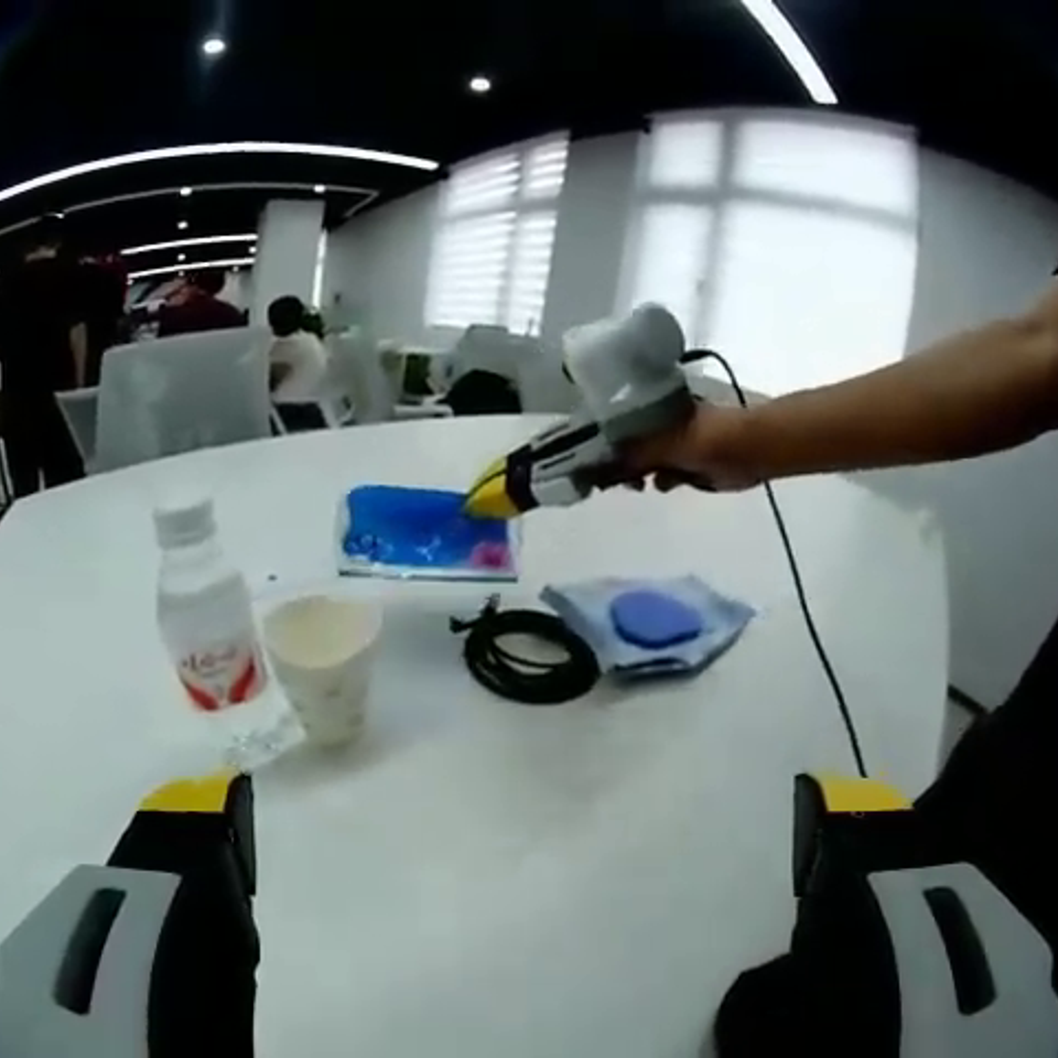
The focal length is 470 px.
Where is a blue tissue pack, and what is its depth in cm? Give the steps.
Position in the image: (397, 530)
Opposite edges: (340, 529), (514, 538)
Apparent span = √((514 - 340)² + (538 - 529)²) = 174 px
True span ≈ 14.3 cm
Depth = focal length · true span / apparent span = 470 · 14.3 / 174 = 38.6 cm
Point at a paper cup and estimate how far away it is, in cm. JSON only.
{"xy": [320, 638], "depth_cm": 27.0}
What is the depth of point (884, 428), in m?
0.231
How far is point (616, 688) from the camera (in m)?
0.360
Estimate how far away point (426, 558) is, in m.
0.363
